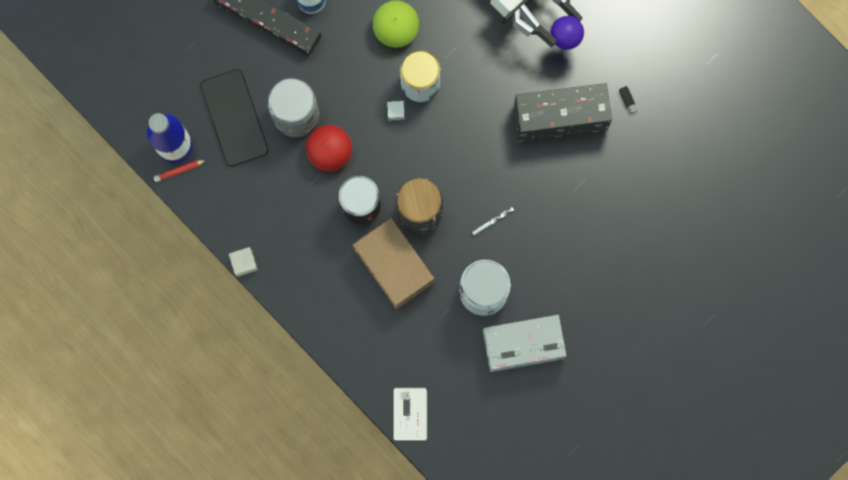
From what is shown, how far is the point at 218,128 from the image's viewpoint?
379.0 centimetres

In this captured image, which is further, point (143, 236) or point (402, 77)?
point (143, 236)

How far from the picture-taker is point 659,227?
3774 millimetres

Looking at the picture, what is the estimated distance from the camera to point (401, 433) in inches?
147.02

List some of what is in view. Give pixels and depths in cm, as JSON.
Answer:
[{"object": "jar", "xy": [293, 107], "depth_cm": 366.0}, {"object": "box", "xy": [393, 263], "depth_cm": 369.6}]

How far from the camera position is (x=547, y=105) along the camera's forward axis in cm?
370.1

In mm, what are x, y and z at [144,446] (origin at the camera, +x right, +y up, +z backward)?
(-546, -403, -4378)

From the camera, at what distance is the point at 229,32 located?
12.526ft

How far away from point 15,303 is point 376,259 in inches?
40.30

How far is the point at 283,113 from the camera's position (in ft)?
12.003

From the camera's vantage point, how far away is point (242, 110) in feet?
12.445

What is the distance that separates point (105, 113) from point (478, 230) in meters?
0.663

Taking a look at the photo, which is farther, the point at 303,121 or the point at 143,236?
the point at 143,236

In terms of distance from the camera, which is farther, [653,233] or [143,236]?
[143,236]

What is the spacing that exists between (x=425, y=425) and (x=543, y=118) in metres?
0.547

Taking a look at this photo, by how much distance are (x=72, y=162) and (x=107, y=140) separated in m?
0.669

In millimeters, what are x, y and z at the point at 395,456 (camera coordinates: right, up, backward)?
(-56, -422, -4373)

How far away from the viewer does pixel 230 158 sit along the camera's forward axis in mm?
3784
